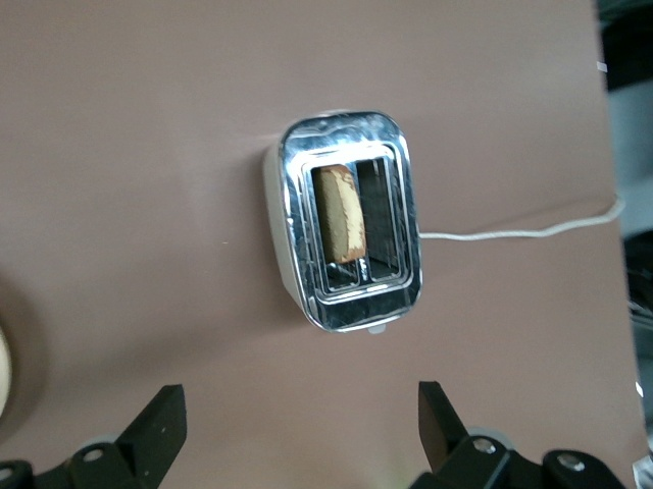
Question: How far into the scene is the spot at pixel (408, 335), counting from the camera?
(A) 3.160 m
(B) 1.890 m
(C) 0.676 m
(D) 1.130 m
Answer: (C) 0.676 m

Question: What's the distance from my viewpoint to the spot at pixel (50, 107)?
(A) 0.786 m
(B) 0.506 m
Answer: (B) 0.506 m

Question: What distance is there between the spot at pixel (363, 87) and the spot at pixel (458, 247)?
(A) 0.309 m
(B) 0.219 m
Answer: (A) 0.309 m

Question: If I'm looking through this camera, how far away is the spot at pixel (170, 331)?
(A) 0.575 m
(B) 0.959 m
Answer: (A) 0.575 m

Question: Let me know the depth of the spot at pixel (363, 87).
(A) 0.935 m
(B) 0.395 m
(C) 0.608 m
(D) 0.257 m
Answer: (C) 0.608 m

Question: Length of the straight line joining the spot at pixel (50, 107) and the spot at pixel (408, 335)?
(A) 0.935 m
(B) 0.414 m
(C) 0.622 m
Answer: (C) 0.622 m

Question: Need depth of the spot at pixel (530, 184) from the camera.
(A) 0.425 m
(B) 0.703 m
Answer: (B) 0.703 m

